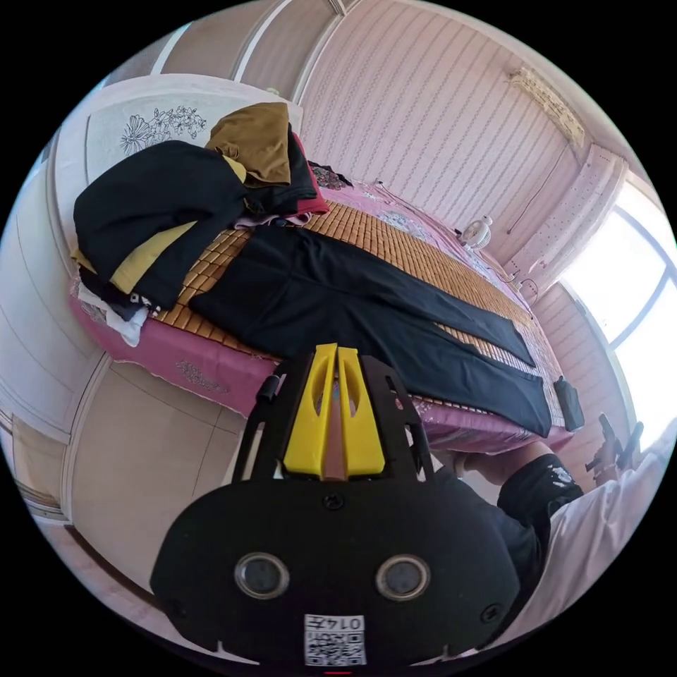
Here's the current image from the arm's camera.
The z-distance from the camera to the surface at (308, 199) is 41.1 centimeters.
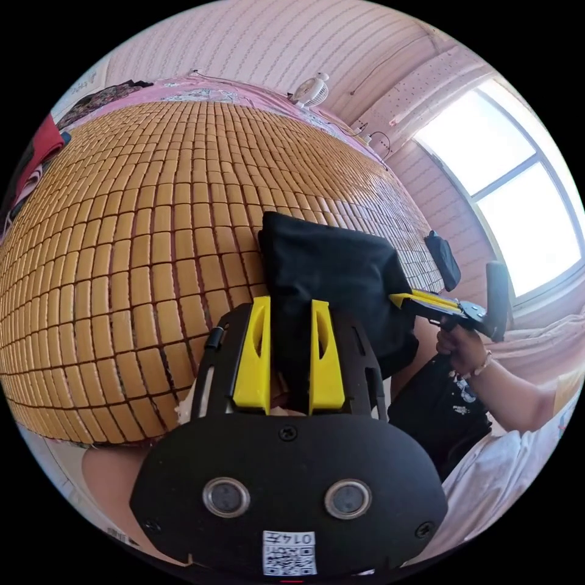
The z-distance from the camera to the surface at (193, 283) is 14.3 centimeters.
